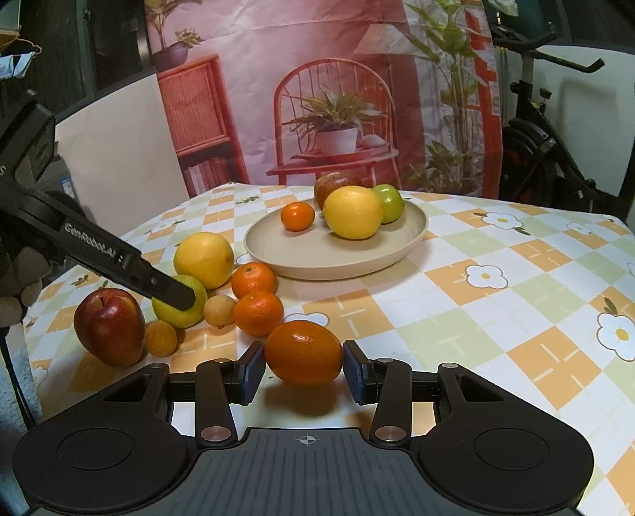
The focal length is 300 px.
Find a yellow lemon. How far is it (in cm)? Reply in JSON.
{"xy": [353, 212], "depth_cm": 28.1}
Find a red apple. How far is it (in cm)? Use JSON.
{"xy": [109, 321], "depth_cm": 18.2}
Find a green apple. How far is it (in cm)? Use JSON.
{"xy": [393, 205], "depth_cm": 30.7}
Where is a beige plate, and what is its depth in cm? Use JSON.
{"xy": [314, 253], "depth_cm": 30.9}
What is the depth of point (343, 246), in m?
0.310
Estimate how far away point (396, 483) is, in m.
0.043
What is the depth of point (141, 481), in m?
0.039
